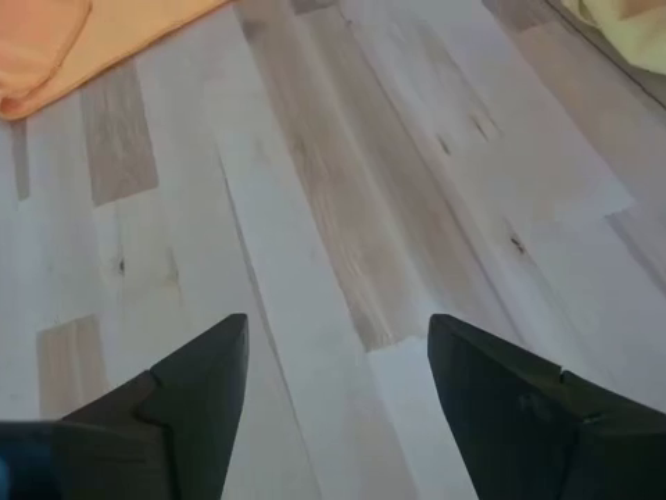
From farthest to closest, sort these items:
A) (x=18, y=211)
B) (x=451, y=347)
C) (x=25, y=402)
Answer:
(x=18, y=211) → (x=25, y=402) → (x=451, y=347)

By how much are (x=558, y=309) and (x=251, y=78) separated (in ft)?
0.819

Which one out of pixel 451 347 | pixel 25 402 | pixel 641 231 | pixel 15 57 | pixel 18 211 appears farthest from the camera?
pixel 15 57

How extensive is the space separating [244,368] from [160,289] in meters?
0.180

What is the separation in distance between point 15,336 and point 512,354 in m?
0.277

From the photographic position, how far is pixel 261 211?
278 millimetres

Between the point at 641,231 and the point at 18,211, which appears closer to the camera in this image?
the point at 641,231

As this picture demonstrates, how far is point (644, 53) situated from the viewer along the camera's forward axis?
0.287m

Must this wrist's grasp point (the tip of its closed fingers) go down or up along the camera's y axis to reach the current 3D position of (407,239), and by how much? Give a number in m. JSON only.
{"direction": "up", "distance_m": 0.025}

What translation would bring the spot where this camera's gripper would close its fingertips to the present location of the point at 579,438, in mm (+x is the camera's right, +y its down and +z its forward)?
(30, 5, -50)

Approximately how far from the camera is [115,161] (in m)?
0.299

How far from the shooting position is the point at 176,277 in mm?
261

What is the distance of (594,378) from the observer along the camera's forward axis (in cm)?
22.9

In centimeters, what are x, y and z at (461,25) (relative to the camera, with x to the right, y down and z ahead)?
(9.3, -16.4, 33.6)

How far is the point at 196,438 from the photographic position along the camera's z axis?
6.7 centimetres

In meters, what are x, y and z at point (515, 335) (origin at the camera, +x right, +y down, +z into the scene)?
(0.093, 0.044, 0.240)

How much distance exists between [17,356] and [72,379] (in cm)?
4.0

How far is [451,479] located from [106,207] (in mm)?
255

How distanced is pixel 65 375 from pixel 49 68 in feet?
0.786

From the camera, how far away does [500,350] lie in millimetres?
85

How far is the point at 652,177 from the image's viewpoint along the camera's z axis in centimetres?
27.5

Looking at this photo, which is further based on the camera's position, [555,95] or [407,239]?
[555,95]

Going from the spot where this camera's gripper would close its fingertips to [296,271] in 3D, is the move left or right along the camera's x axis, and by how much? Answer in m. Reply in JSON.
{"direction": "left", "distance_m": 0.023}

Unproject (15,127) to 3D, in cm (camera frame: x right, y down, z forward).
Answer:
(-23.9, -9.3, 31.8)

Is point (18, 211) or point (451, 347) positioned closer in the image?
point (451, 347)

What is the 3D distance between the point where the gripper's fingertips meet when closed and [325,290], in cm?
14.5

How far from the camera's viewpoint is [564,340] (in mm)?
237
